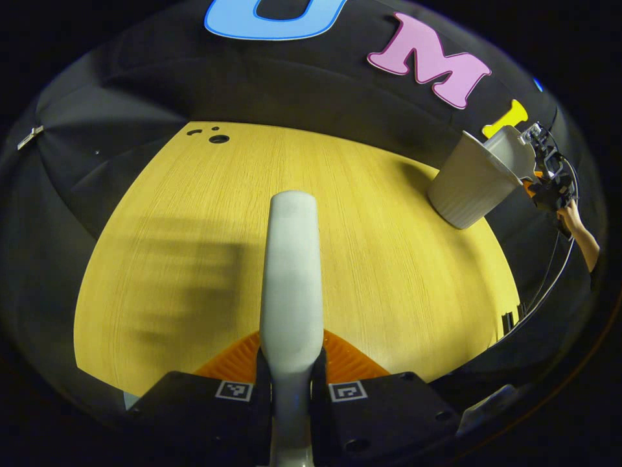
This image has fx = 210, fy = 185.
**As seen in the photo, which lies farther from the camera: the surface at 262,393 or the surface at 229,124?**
The surface at 229,124

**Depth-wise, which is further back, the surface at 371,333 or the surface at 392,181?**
The surface at 392,181

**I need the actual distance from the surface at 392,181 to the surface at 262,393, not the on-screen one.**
Roughly 575 mm

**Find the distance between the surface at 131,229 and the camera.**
Roughly 248 mm

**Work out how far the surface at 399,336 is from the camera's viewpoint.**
Roughly 259 mm

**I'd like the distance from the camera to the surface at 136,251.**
Roughly 231 mm

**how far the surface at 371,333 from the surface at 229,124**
Roughly 694 mm

